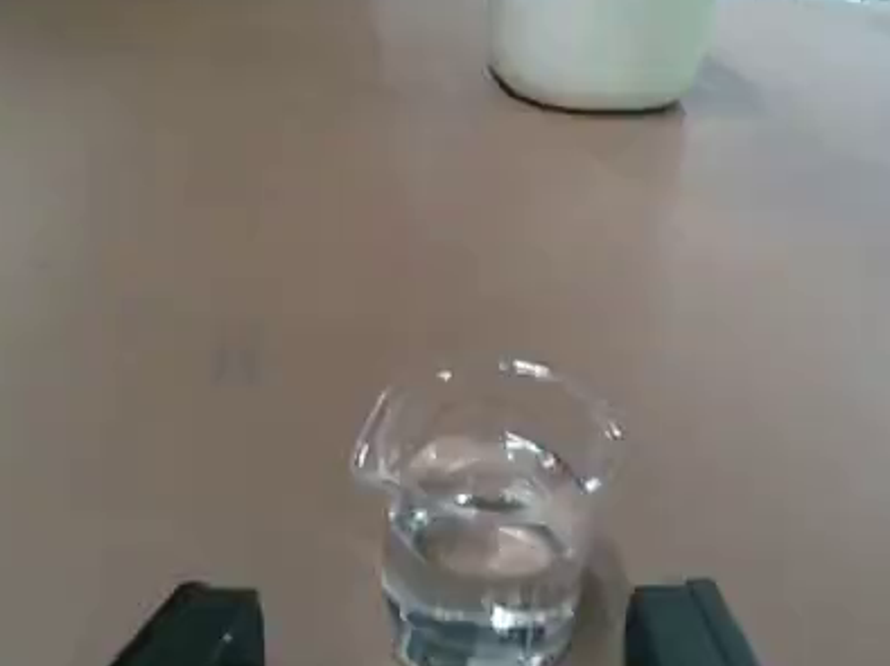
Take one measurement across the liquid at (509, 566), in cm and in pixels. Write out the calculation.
Actual span ≈ 4.4 cm
Opposite edges: (384, 553), (582, 574)
Apparent span = √((582 − 384)² + (574 − 553)²) = 199 px
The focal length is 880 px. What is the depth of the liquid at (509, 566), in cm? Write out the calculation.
Depth = focal length × actual span / apparent span = 880 × 4.4 / 199 = 19.5 cm
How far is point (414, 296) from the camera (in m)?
0.323
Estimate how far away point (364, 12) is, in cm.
63.4
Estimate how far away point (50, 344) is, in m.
0.280
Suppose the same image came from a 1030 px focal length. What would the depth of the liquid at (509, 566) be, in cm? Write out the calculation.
Depth = focal length × actual span / apparent span = 1030 × 4.4 / 199 = 22.8 cm
